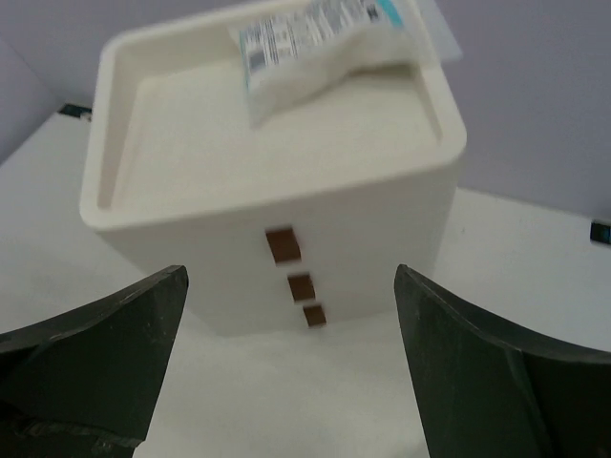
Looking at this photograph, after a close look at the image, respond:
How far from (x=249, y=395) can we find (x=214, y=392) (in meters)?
0.043

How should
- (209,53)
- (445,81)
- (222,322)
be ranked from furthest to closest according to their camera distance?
(222,322) → (209,53) → (445,81)

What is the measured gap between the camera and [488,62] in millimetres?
371

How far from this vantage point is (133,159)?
0.978ft

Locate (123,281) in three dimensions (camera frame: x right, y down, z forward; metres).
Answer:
(-0.256, 0.066, 0.522)

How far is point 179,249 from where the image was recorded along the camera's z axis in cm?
28.1

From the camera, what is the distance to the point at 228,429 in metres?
0.401

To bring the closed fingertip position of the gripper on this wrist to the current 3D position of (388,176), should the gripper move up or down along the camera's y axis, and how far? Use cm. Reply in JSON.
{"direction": "up", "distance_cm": 5.4}

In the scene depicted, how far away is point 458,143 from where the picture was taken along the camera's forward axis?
0.769 feet

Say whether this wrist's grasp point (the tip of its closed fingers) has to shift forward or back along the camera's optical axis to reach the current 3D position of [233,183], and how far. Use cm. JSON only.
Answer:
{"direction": "forward", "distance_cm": 11.4}

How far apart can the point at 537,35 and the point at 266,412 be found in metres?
0.455

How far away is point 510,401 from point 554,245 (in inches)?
18.10

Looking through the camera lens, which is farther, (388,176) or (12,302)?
(12,302)

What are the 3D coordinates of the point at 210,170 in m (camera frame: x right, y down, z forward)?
(-0.070, -0.047, 0.275)

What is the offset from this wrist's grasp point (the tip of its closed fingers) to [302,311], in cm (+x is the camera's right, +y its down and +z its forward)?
(0.2, 6.7, 25.8)

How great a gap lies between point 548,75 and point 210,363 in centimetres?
47.2

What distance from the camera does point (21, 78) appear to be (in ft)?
2.461

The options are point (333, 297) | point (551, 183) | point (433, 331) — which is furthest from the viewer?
point (551, 183)

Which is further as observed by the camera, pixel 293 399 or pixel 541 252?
pixel 541 252

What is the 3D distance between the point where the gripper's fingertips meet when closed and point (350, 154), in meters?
0.135

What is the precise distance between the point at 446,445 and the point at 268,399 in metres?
0.346

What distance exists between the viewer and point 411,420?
376mm

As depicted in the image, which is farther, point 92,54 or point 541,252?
point 92,54

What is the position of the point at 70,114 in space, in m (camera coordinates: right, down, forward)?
(-0.498, -0.255, 0.782)

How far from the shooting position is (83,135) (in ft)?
2.409

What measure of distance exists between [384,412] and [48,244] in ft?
1.844

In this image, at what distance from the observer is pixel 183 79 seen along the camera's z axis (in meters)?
0.340
